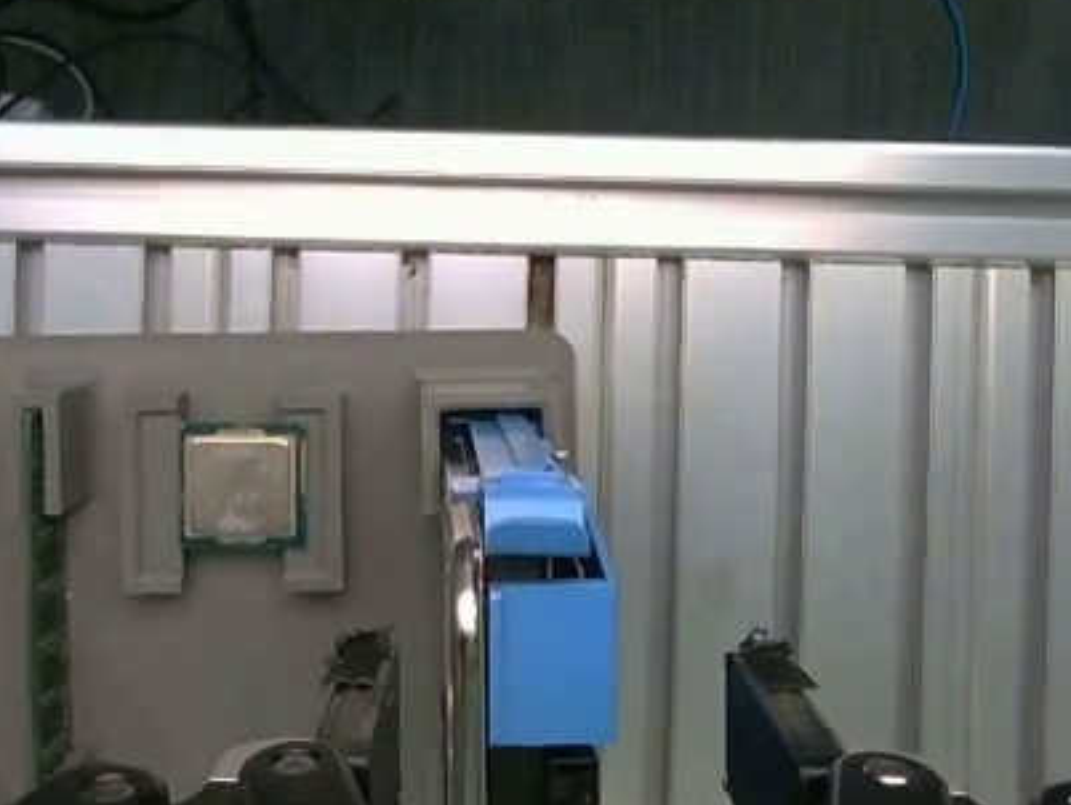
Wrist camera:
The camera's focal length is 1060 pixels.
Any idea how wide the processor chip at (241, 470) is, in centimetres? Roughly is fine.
Just about 3 centimetres.
